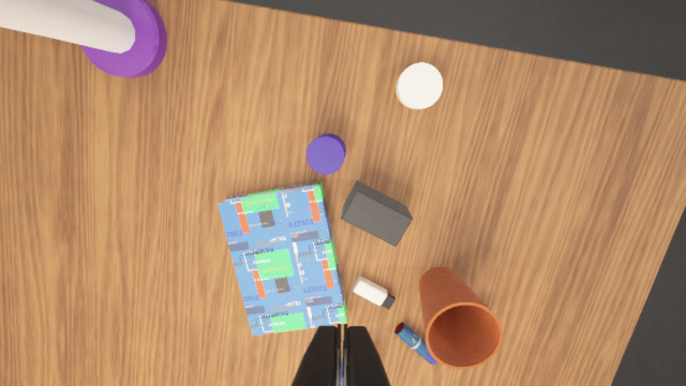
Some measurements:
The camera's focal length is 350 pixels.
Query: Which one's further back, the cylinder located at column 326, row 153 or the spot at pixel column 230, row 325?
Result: The spot at pixel column 230, row 325.
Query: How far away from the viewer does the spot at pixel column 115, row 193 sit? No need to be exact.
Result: 43 centimetres.
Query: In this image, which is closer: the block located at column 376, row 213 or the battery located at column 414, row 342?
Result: The block.
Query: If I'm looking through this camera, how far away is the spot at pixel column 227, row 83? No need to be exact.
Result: 40 centimetres.
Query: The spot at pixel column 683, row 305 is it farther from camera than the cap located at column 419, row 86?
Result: Yes.
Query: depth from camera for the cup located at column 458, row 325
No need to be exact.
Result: 41 centimetres.
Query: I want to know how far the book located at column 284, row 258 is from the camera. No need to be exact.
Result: 42 centimetres.
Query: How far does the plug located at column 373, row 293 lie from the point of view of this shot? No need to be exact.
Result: 43 centimetres.
